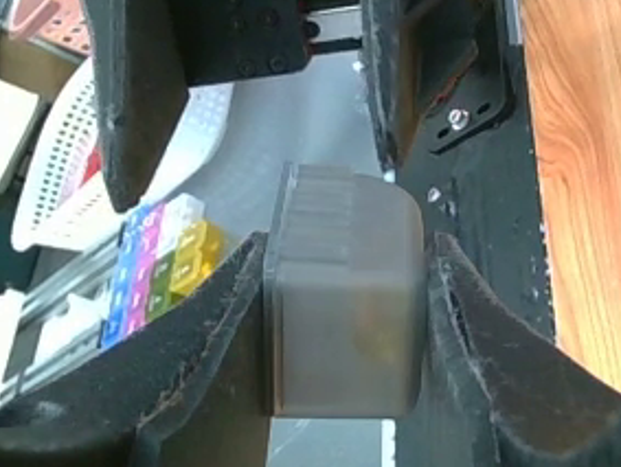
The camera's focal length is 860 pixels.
**Question:** What's the camera's distance to point (x=604, y=266)? Answer in mm. Number only.
**Answer:** 422

**Question:** What's the camera's distance to point (x=435, y=38)? Answer in mm. Number only.
**Answer:** 229

**Question:** What's the camera's distance to point (x=308, y=459)? Answer in mm. Number only.
**Answer:** 559

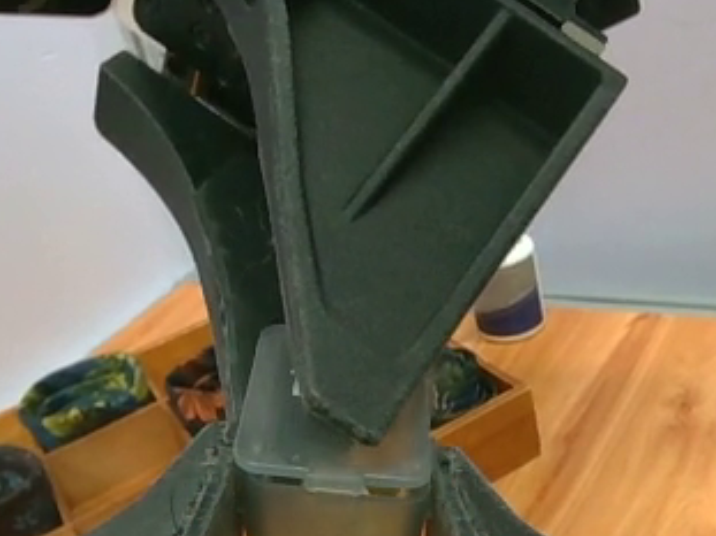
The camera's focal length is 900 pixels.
**Question:** What's the camera's distance to point (x=298, y=403)? Answer in mm. Number only.
**Answer:** 135

**Question:** What's the camera's distance to point (x=120, y=288)? Answer in mm. Number only.
**Answer:** 869

**Question:** What's the camera's distance to point (x=35, y=219)? Answer in mm. Number only.
**Answer:** 787

